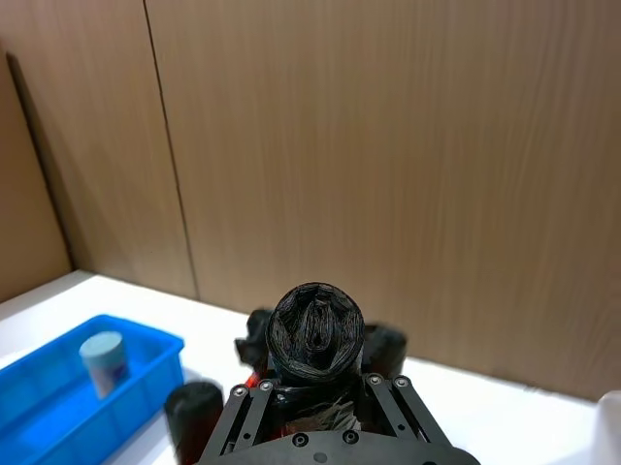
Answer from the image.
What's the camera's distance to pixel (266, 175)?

Looking through the camera, pixel (266, 175) is about 57.0 cm away.

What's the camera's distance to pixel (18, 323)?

Looking through the camera, pixel (18, 323) is about 69.9 cm away.

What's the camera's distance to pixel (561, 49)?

Looking through the camera, pixel (561, 49) is about 36.0 cm away.

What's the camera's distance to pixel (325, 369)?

Looking through the camera, pixel (325, 369) is about 13.1 cm away.

